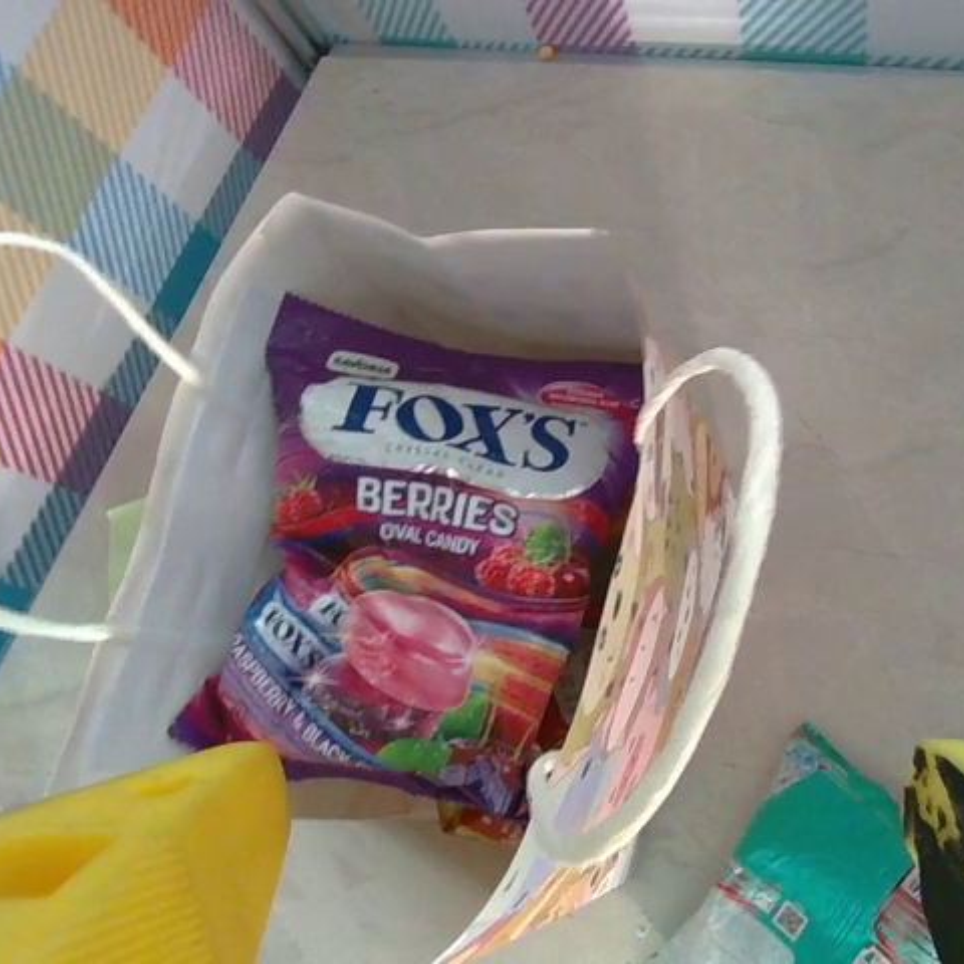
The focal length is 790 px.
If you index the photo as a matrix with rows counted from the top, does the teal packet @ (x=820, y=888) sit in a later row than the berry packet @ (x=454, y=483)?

Yes

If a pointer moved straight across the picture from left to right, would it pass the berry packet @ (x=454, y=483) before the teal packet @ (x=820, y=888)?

Yes

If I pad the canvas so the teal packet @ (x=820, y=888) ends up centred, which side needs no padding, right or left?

Left

